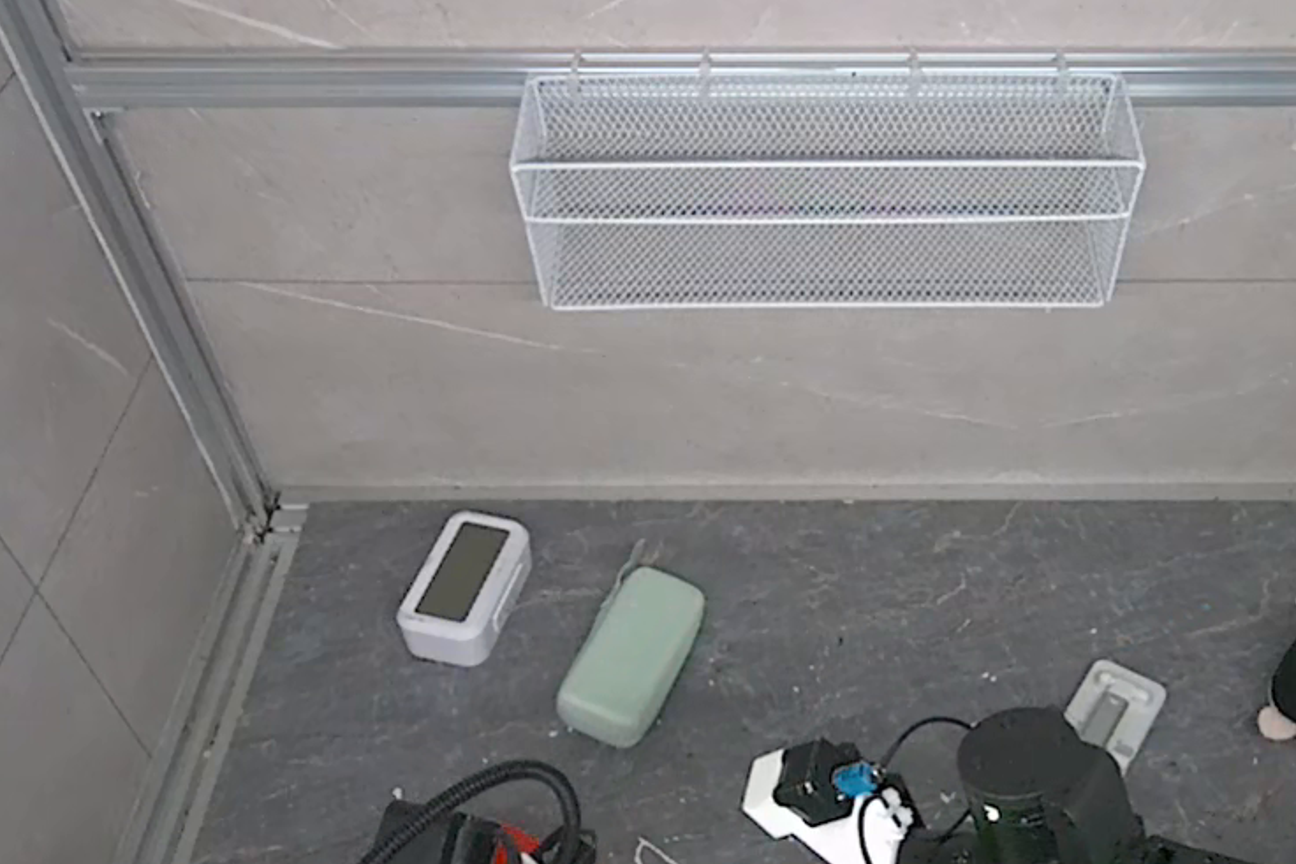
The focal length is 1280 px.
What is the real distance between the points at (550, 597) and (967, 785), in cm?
66.0
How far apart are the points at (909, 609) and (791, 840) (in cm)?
55.5
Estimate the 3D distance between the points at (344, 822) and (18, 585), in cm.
28.8
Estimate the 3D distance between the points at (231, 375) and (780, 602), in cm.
54.0
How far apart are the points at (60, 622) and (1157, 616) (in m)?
0.893
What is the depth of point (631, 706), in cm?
103.4
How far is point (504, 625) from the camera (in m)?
1.121
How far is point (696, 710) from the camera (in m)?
1.082
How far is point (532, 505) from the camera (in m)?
1.220
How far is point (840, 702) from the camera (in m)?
1.086
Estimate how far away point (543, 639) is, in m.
1.130
